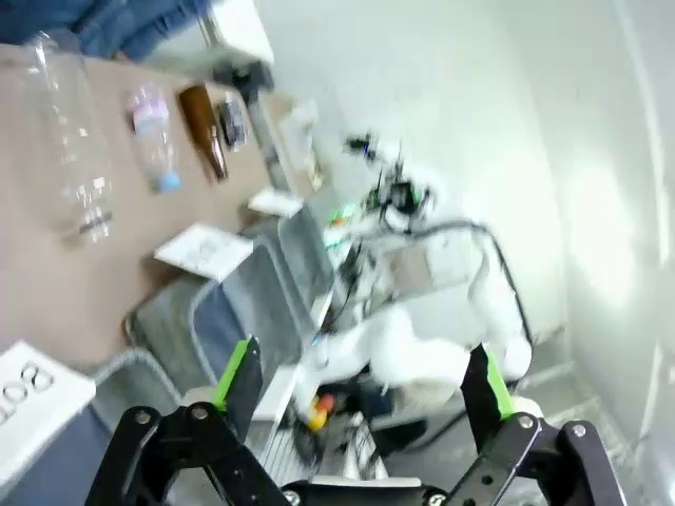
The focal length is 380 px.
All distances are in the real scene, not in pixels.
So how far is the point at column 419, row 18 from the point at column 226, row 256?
~2.771m.
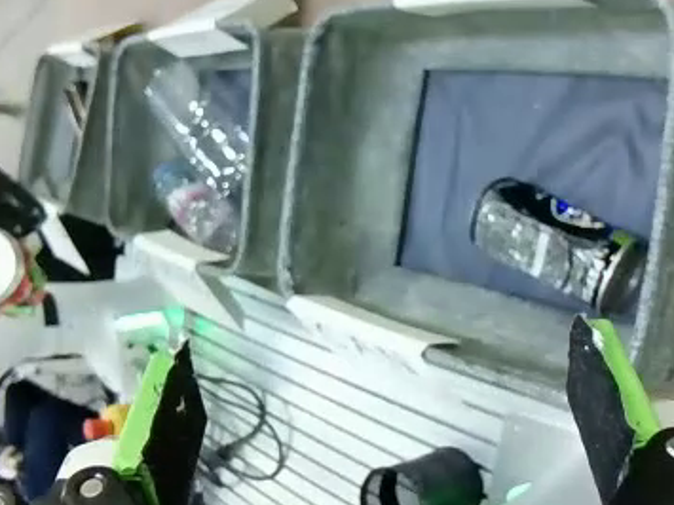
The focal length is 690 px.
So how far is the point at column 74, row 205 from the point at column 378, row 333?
~0.522m.
